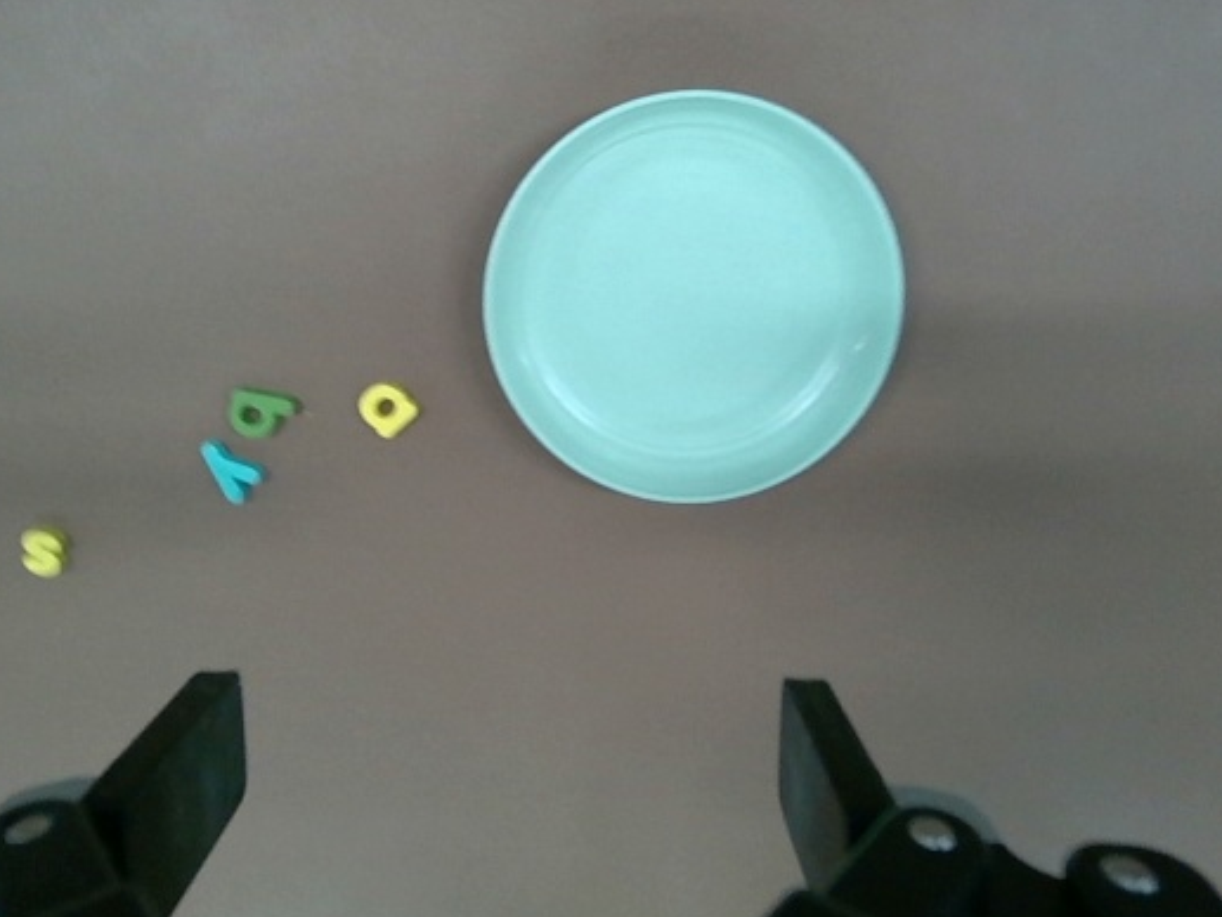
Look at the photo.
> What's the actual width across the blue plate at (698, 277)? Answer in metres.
0.197
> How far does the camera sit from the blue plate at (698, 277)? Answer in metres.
0.450
